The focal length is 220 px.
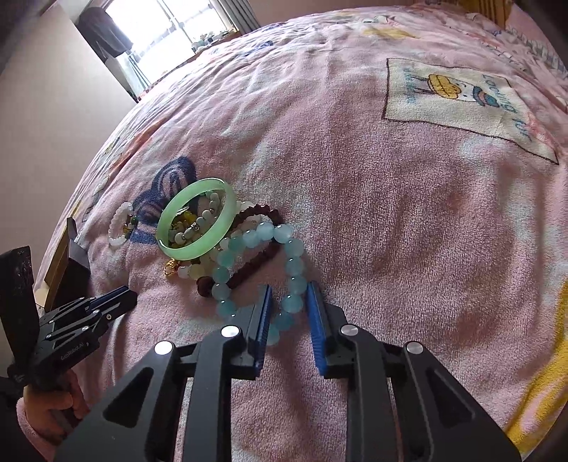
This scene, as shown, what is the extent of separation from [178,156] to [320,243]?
20.3 cm

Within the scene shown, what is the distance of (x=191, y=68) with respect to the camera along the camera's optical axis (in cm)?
67.2

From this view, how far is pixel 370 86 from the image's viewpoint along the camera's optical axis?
16.4cm

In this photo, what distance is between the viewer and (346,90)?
0.168 m

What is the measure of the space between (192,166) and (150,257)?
0.100 m

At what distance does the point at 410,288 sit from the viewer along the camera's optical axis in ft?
0.296

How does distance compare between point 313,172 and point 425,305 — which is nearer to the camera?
point 425,305

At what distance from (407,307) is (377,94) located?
0.176 metres

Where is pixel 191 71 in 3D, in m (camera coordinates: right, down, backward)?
(-0.353, -0.605, -0.590)

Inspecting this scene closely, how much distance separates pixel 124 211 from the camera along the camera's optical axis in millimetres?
225

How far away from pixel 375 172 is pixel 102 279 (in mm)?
296

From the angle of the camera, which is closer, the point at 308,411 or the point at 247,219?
the point at 308,411

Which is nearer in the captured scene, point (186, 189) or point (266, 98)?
point (186, 189)

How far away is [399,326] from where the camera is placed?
0.279 ft

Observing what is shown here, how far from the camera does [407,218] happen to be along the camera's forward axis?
10.2 centimetres

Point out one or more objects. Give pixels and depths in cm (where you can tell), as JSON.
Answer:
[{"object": "pink blanket", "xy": [390, 213], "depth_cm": 10.7}, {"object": "light blue bead bracelet", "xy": [257, 249]}]

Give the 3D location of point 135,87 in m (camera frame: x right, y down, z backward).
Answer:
(-1.941, -1.888, -1.818)

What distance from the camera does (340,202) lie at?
0.122 meters
